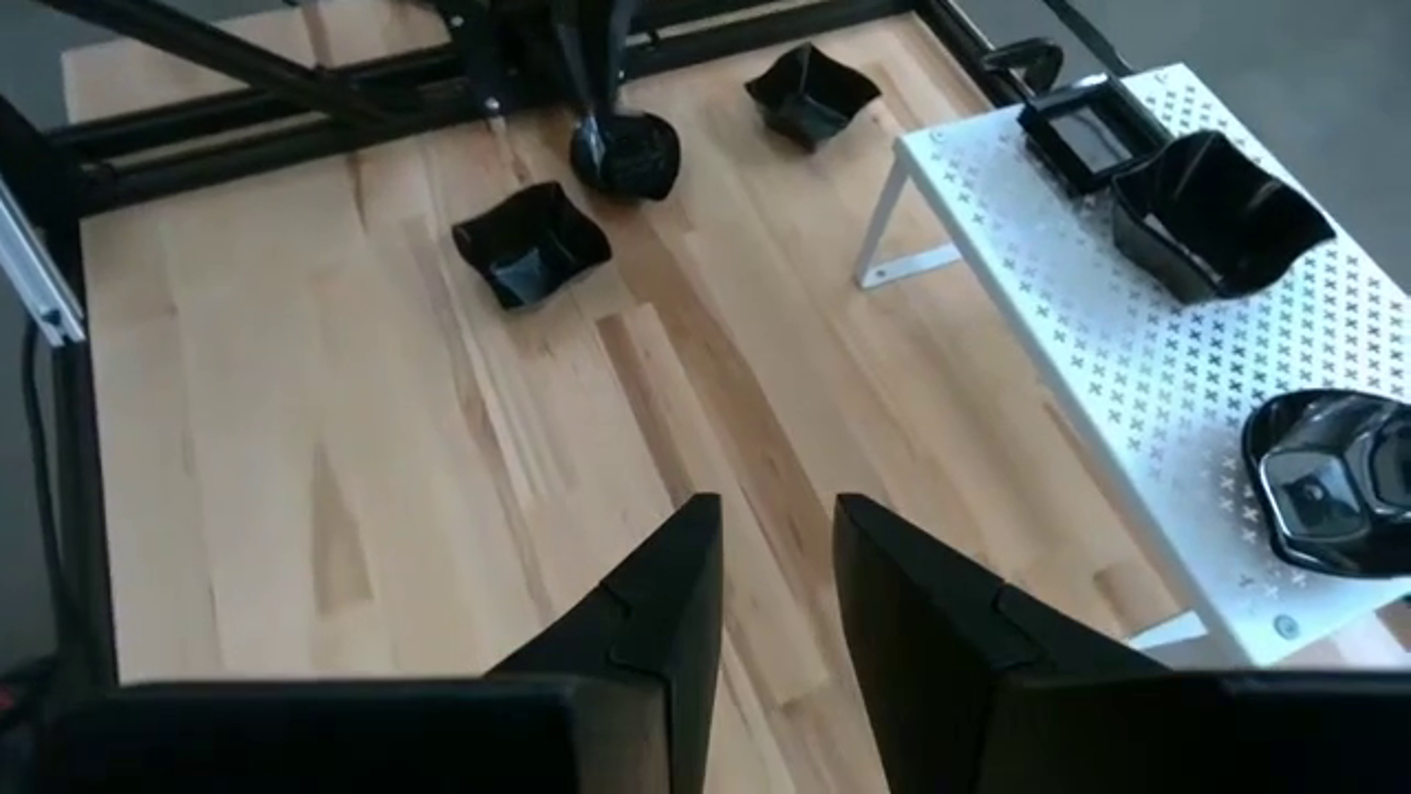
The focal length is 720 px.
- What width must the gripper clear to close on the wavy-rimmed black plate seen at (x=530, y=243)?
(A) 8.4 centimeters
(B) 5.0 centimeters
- A
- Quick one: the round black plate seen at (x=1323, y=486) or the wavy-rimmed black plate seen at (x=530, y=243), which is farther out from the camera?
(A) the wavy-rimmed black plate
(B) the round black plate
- A
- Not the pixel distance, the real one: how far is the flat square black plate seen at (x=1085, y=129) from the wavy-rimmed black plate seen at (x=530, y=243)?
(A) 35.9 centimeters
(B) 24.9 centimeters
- A
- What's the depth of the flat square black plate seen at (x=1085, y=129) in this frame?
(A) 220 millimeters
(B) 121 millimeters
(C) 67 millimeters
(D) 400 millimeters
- D
